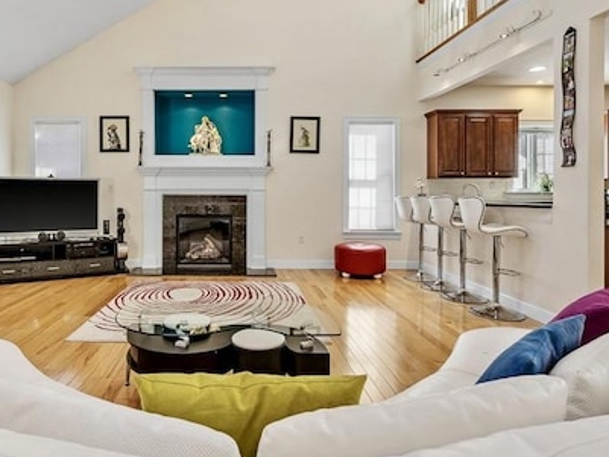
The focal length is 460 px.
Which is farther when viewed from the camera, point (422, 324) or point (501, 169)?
point (501, 169)

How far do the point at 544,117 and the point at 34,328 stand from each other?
694cm

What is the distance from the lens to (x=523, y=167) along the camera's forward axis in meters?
7.27

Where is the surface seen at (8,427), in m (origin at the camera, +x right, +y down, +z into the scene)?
(-0.49, 0.33, 0.72)

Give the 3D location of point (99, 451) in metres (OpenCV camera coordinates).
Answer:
(-0.28, 0.30, 0.61)

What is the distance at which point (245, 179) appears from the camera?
251 inches

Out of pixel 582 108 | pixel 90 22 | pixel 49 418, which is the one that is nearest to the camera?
pixel 49 418

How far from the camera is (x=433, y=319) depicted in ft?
14.4

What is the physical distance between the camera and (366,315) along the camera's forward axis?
14.5ft

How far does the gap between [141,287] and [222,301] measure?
44.2 inches

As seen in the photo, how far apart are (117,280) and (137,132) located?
2.13m

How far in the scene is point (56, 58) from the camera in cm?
592

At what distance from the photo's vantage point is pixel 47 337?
10.8 ft

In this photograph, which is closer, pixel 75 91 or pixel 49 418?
pixel 49 418

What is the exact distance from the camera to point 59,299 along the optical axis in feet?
14.6

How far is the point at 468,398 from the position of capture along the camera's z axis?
87cm

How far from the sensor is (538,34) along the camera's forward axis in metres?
4.17

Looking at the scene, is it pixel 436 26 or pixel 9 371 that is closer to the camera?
pixel 9 371

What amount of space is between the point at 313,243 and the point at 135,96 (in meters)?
3.29

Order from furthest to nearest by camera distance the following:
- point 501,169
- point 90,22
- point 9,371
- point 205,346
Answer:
point 501,169 > point 90,22 > point 205,346 > point 9,371

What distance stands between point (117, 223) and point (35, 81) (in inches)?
93.6

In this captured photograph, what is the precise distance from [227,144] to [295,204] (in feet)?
4.41

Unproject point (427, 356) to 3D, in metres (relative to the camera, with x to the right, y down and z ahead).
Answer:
(0.82, 0.87, 3.43)
